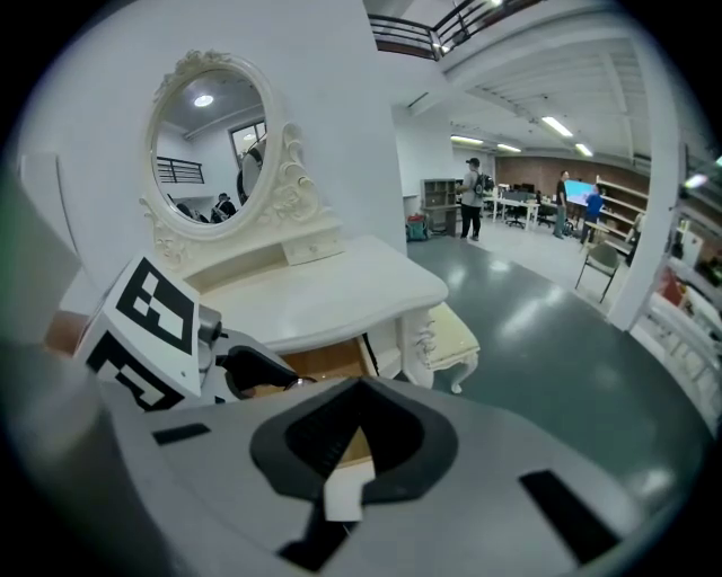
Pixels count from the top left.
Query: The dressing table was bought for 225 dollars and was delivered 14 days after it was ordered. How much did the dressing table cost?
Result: The dressing table cost 225 dollars.
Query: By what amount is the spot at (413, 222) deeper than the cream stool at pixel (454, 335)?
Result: 90.8 inches
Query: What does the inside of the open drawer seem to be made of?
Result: It seems to be made of wood.
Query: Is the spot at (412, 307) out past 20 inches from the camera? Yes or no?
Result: no
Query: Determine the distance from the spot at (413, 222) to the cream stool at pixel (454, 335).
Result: 109.2 inches
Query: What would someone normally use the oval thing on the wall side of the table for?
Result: Looking at their reflection
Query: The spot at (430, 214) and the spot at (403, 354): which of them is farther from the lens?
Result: the spot at (430, 214)
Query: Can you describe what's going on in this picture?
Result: A gripper is working close to an ornate cream dressing table with an oval mirror, and one of the table's drawers is open. Behind it is a large open room with a shiny floor, desks, shelves and a few people standing around. A second device with black and white marker patterns is visible on the left.
